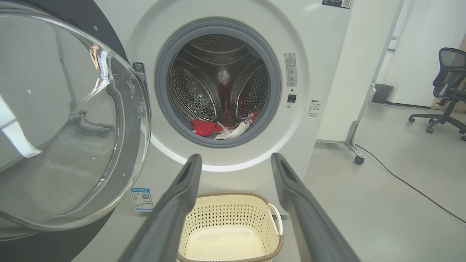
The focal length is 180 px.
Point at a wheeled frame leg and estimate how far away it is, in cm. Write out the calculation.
Pixel: (359, 157)
Opposite edges: (350, 128), (358, 164)
Apparent span = √((358 − 350)² + (164 − 128)²) = 37 px
Real span ≈ 24.4 cm
Depth = focal length × real span ÷ apparent span = 180 × 24.4 ÷ 37 = 118.7 cm
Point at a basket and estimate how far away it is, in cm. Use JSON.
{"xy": [230, 233], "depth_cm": 59.6}
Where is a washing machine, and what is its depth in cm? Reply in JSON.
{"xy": [277, 38], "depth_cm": 41.5}
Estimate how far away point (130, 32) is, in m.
0.39
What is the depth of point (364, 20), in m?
0.89
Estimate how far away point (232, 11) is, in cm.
39.0
